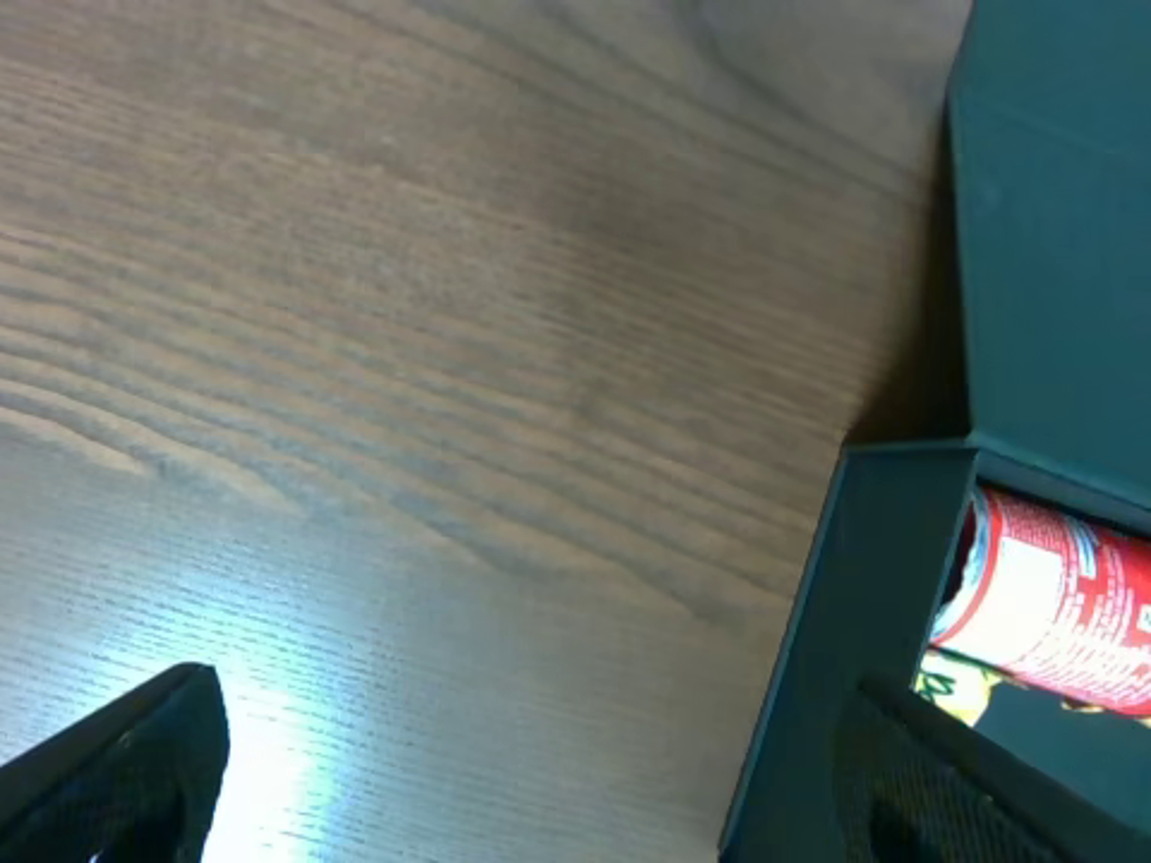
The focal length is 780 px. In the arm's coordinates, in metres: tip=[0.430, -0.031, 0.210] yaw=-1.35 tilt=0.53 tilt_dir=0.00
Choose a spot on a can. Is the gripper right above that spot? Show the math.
Can: pixel (1080, 607)
Spot straight below the gripper: (450, 546)
Offset right in the picture ~ 0.211 m
Offset up in the picture ~ -0.015 m
Picture right, in the arm's axes = (cos(yaw), sin(yaw)) = (cos(-1.35), sin(-1.35)) = (0.219, -0.976)
Picture up, in the arm's axes = (-sin(yaw), cos(yaw)) = (0.976, 0.219)
Move = offset right * picture right + offset up * picture up = 0.211 * (0.219, -0.976) + (-0.015) * (0.976, 0.219) = (0.032, -0.209) m
New position = tip + move = (0.430, -0.031) + (0.032, -0.209) = (0.462, -0.240) m
Distance to move = sqrt(0.032**2 + (-0.209)**2) = 0.211 m
Lined up (within 0.02 m)? 0.211 >= 0.02, so no
